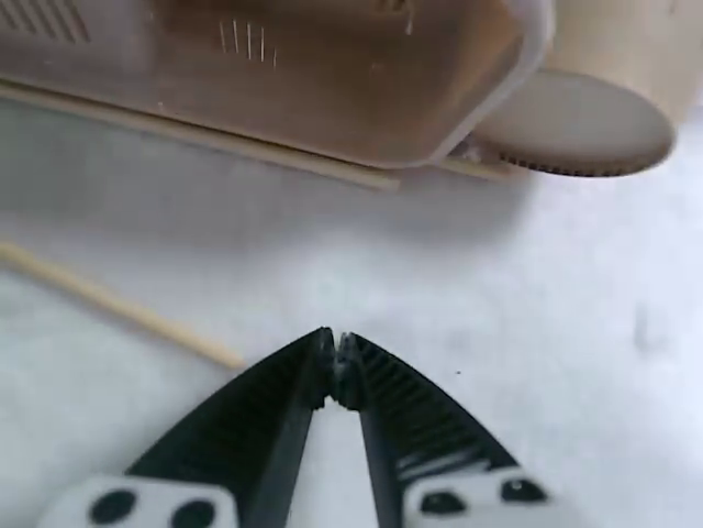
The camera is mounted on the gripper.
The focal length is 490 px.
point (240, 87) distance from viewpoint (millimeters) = 134
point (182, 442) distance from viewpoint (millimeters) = 89
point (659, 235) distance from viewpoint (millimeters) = 158
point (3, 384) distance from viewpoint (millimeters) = 124
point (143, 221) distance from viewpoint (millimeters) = 133
